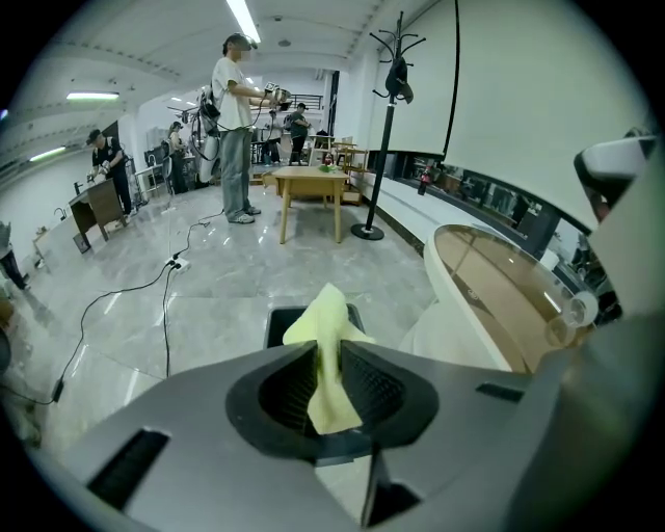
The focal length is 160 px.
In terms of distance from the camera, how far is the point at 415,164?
157.4 centimetres

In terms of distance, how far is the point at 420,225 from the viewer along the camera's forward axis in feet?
3.542

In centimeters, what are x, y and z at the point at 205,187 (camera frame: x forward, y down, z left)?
(275.0, -178.4, 285.9)

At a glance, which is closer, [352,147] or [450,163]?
[450,163]

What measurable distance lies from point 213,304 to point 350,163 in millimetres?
2583

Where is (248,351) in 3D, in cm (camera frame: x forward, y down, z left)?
(47.9, 30.4, 29.5)

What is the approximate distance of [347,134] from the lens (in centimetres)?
258.9

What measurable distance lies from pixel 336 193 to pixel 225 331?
0.938 metres

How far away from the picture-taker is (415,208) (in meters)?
1.119

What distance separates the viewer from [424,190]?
3.597ft

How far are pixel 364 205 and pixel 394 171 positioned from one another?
587 millimetres

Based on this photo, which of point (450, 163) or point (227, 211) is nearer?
point (450, 163)

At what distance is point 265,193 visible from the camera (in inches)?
86.26

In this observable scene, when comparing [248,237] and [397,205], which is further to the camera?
[397,205]

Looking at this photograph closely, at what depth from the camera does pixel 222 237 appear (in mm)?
1074

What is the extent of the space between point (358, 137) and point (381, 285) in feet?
8.622

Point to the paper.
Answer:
[327, 354]

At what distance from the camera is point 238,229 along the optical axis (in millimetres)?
1202

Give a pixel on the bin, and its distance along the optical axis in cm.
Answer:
(277, 319), 30.8 cm
